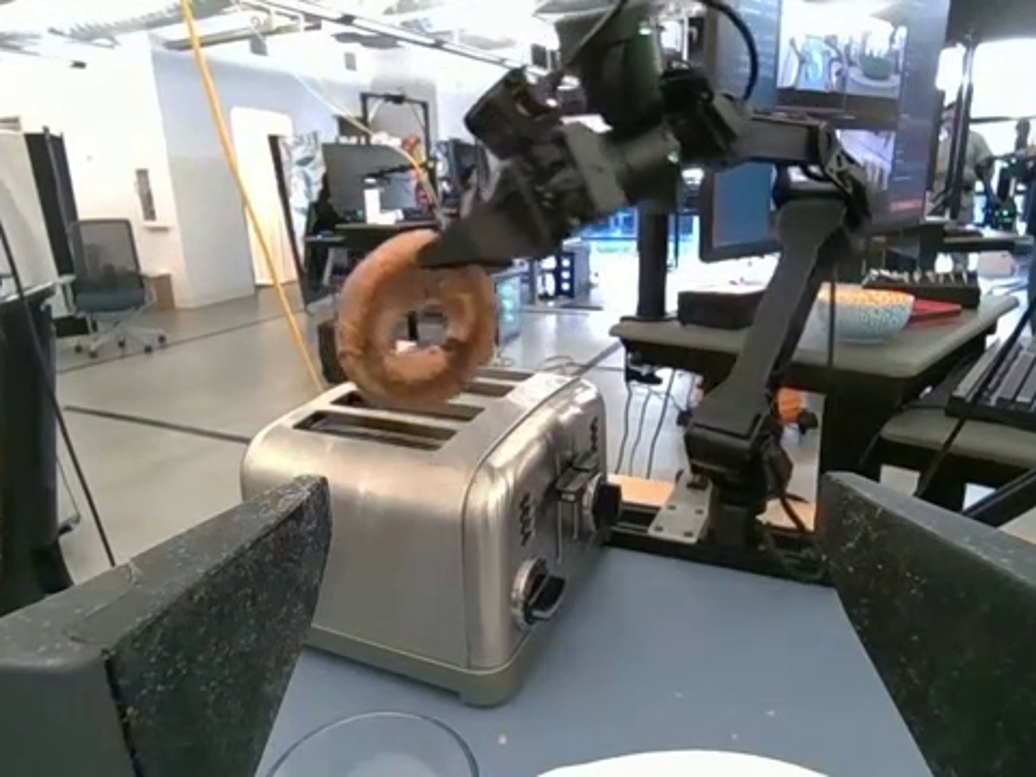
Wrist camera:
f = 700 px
Q1. In this image, would the small teal bowl at (873, 311) be right or left of the brown bagel?
A1. right

Q2. With the camera as the reference point, is the brown bagel closer or farther than the small teal bowl at (873, 311)?
A2. closer

Q3. is the brown bagel less than 20 centimetres across
A3. yes

